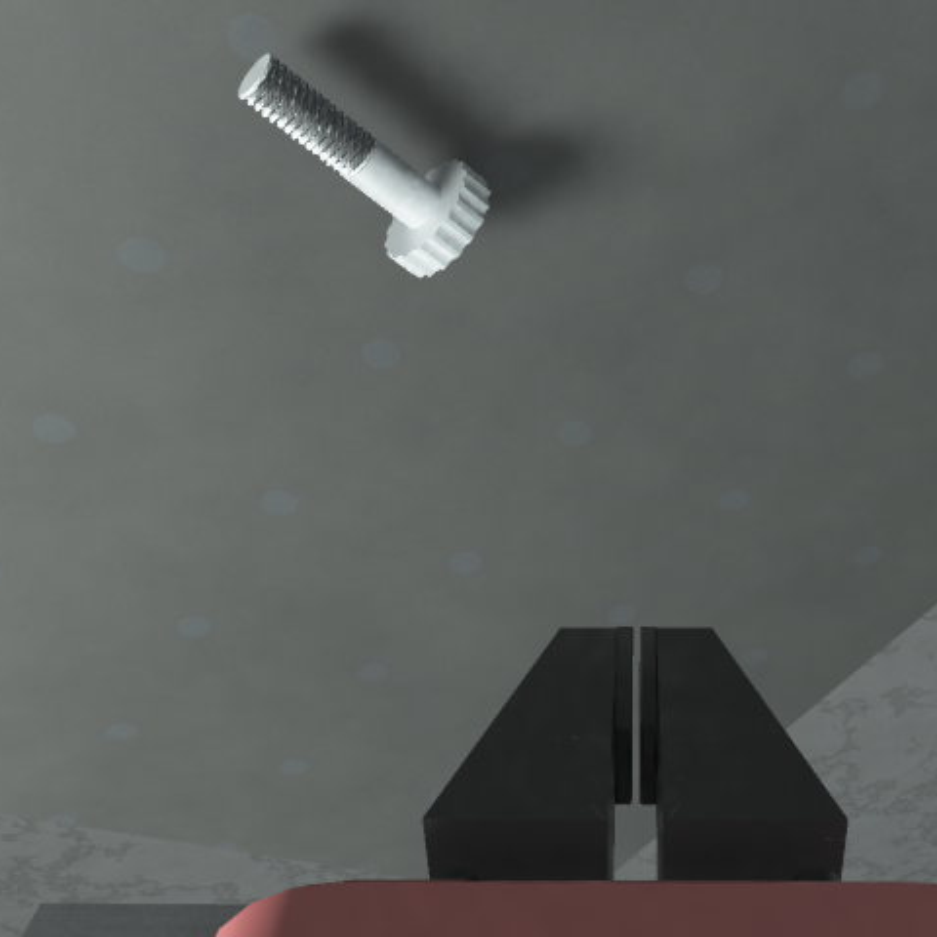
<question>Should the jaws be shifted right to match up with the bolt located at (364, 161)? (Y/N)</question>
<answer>N</answer>
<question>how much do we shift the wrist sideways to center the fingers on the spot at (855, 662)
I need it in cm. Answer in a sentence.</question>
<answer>Relative to the jaws, the side-to-side position of the spot at (855, 662) is 7.4 cm right.</answer>
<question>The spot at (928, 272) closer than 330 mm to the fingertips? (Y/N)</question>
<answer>Y</answer>
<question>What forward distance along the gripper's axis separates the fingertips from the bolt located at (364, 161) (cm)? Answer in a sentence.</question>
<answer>For the fingertips to be even with the bolt located at (364, 161), the arm must advance 9.2 cm.</answer>
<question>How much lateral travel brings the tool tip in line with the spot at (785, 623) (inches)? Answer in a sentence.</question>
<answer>With respect to the gripper tips, the lateral displacement of the spot at (785, 623) is 1.9 in right.</answer>
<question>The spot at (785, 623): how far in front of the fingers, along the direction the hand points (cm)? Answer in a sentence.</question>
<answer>Measured along the approach axis, the fingertips are short of the spot at (785, 623) by 17.3 cm.</answer>
